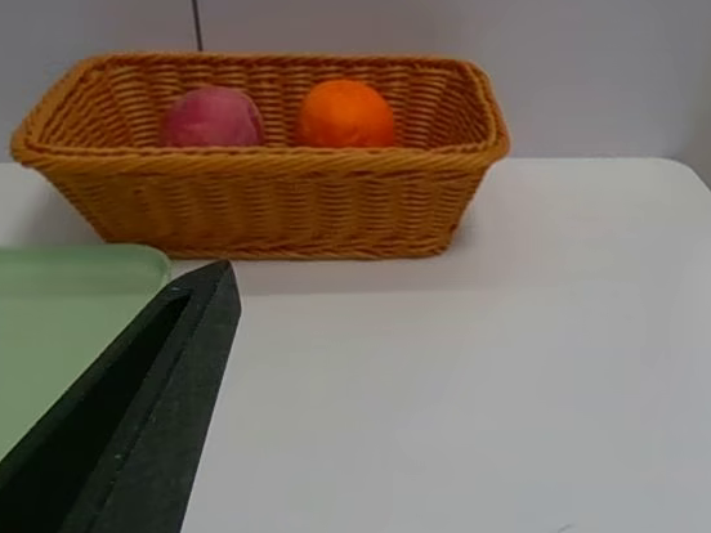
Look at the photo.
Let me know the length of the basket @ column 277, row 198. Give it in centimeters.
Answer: Best guess, 27.2 cm.
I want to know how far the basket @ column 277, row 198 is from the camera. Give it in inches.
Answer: Maybe 19.9 in.
